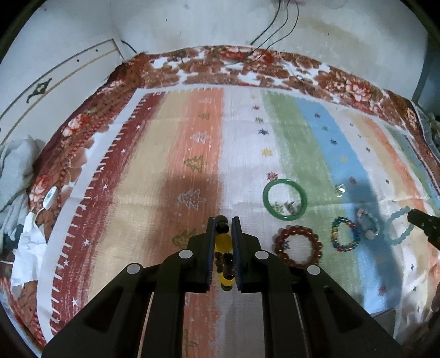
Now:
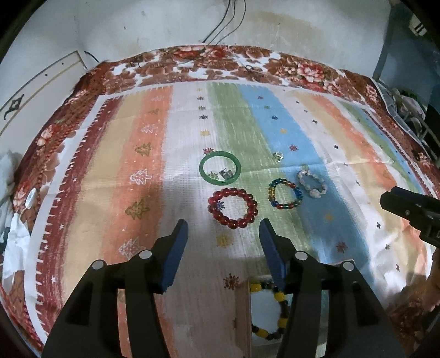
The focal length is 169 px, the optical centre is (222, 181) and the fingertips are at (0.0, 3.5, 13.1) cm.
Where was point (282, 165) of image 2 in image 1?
[344, 201]
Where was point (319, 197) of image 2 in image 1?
[372, 239]
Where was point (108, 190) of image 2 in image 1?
[148, 209]
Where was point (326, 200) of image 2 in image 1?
[377, 242]
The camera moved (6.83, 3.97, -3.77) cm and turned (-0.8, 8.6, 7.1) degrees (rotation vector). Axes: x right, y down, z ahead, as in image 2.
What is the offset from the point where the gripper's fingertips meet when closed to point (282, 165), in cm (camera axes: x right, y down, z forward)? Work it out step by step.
Same point in image 1: (344, 201)
Lens distortion: too large to triangulate
Depth ~ 32.4 cm
Right of the camera ~ 12.0 cm
Down from the camera ~ -3.2 cm
From the fingertips = (right, down, depth) - fingertips = (12.0, -3.2, 32.4) - (0.0, 3.5, 13.1) = (12.0, -6.7, 19.3) cm
If I closed now, would that point be between the fingertips? no
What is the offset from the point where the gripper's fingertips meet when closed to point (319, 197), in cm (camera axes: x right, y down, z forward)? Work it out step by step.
Same point in image 1: (372, 239)
Lens distortion: too large to triangulate
Depth ~ 28.2 cm
Right of the camera ~ 18.3 cm
Down from the camera ~ 3.0 cm
From the fingertips = (right, down, depth) - fingertips = (18.3, 3.0, 28.2) - (0.0, 3.5, 13.1) = (18.3, -0.5, 15.1) cm
If I closed now, would that point be between the fingertips? no
